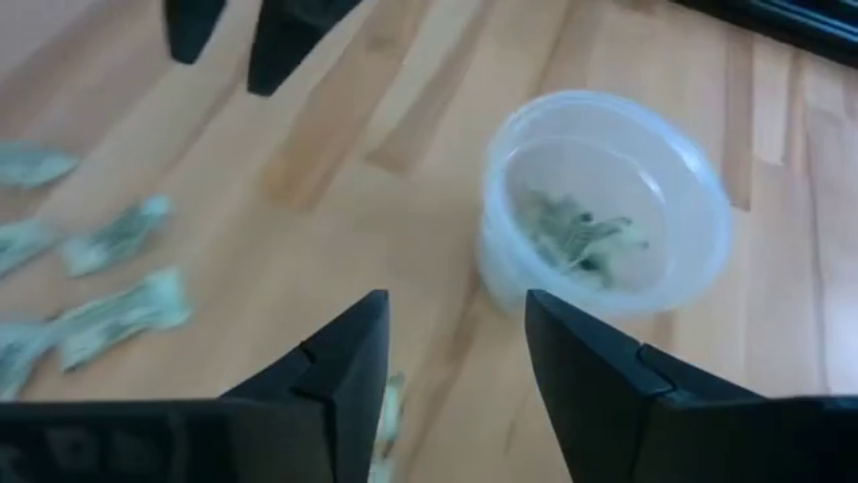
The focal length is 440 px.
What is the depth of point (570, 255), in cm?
23.0
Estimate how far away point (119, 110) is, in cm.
26.5
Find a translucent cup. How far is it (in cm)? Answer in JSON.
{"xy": [603, 213], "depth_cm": 24.4}
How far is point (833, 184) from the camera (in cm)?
31.7
